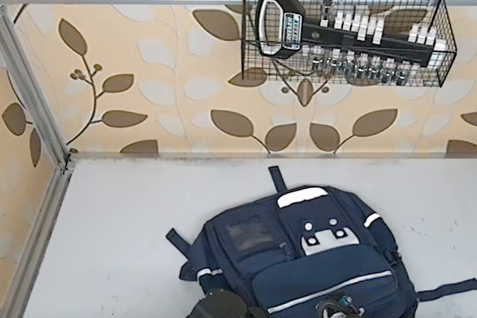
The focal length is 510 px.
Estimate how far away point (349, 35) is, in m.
0.853
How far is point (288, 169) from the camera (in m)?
1.223
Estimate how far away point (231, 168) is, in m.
1.216
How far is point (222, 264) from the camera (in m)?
0.963
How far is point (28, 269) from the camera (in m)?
1.082
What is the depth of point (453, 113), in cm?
117.6
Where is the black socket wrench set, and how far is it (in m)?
(344, 45), 0.873 m
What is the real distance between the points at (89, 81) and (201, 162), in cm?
30.8
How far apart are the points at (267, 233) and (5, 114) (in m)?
0.593
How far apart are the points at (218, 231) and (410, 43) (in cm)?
49.1
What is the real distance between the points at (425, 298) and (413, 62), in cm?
44.3
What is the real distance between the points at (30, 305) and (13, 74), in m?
0.479
